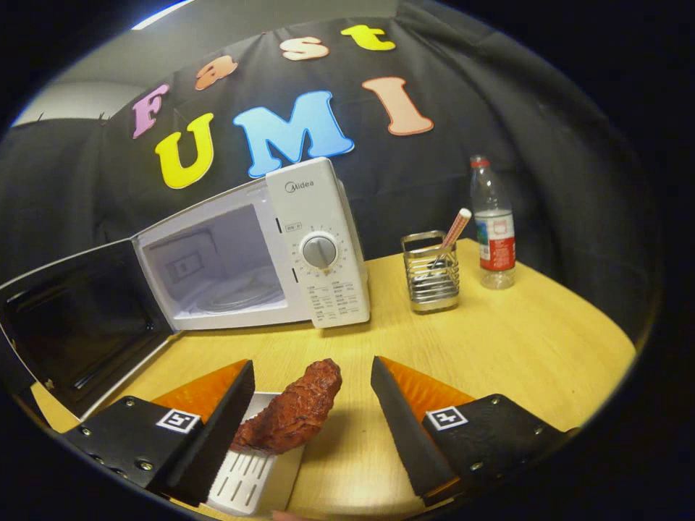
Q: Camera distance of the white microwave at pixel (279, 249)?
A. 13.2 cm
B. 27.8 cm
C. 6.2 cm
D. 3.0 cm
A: B
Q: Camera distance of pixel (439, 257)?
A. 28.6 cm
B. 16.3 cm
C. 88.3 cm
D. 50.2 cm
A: A
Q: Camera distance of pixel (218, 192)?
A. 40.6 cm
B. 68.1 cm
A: B
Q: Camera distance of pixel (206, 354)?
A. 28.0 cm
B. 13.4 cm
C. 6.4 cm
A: A
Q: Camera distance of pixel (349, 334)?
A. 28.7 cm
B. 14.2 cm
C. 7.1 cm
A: A
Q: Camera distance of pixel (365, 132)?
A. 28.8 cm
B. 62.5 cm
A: B
